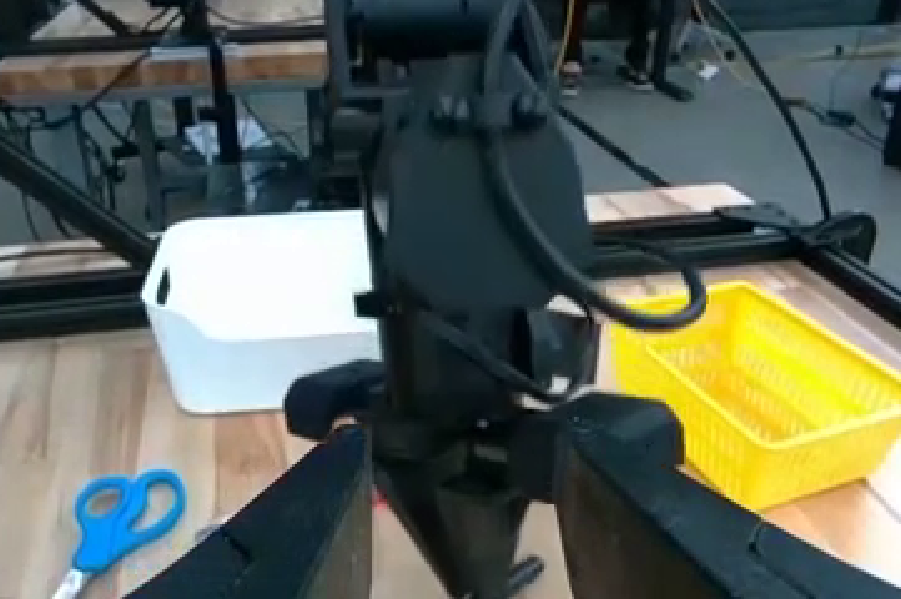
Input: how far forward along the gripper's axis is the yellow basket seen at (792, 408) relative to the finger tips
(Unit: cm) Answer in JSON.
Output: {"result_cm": 34.6}
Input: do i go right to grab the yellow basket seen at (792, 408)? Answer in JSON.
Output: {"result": true}
